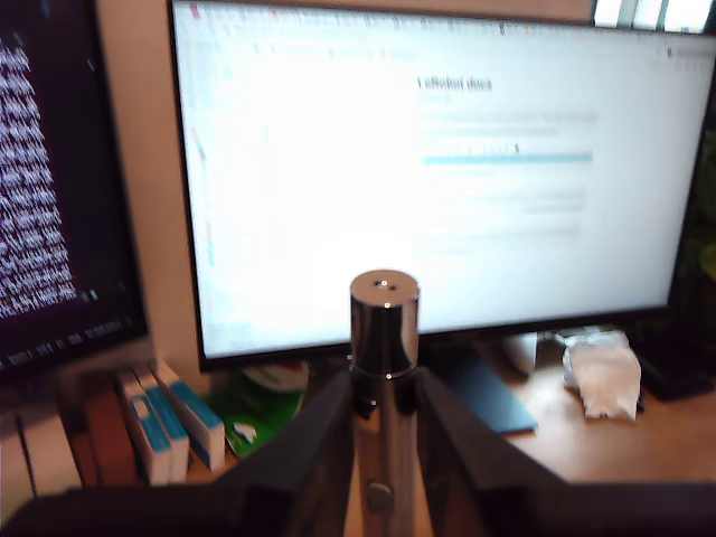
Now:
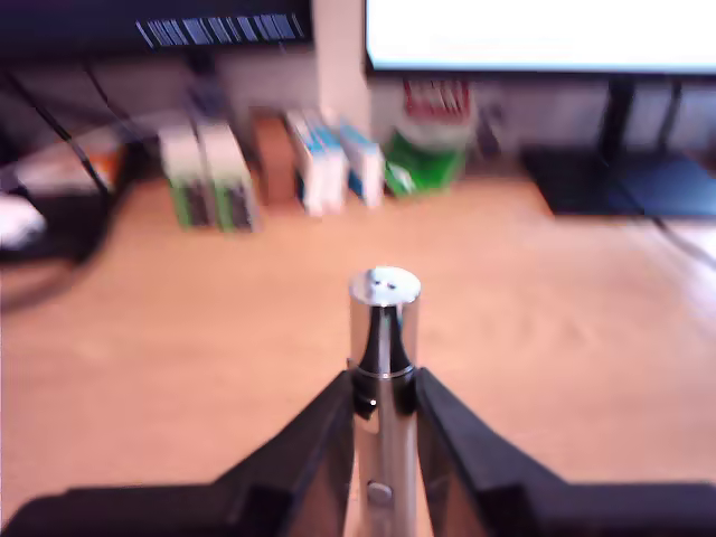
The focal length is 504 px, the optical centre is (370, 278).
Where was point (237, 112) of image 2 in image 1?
[66, 386]
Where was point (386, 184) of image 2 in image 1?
[229, 444]
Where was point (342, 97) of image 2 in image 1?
[178, 350]
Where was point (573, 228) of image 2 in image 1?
hidden
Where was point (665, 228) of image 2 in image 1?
hidden
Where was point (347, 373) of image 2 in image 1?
on the gripper
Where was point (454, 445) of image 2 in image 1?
on the gripper
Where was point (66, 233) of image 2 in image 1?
out of view
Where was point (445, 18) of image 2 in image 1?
[270, 317]
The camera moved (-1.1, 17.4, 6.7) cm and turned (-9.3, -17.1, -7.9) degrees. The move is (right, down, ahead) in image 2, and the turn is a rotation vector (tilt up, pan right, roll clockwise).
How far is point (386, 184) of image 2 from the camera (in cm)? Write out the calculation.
Same point in image 1: (229, 444)
Lens distortion: small
Without the rotation = (229, 444) rotated by (9.3, 17.1, 7.9) degrees = (371, 343)
Disparity in y = 343 − 184 = 159 px
Pixels from centre = 343 − 278 = 65 px
Depth = (focal length × move down − pixels from centre × move ahead) / disparity = (504 × 17.4 − 65 × 6.7) / 159 = (8769.6 − 435.5) / 159 = 8334.1 / 159 = 52.4 cm
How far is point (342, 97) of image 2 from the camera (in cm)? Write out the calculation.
Same point in image 1: (178, 350)
Lens distortion: small
Without the rotation = (178, 350) rotated by (9.3, 17.1, 7.9) degrees = (336, 250)
Disparity in y = 250 − 97 = 153 px
Pixels from centre = 250 − 278 = -28 px
Depth = (focal length × move down − pixels from centre × move ahead) / disparity = (504 × 17.4 − (-28) × 6.7) / 153 = (8769.6 − (-187.6)) / 153 = 8957.2 / 153 = 58.5 cm
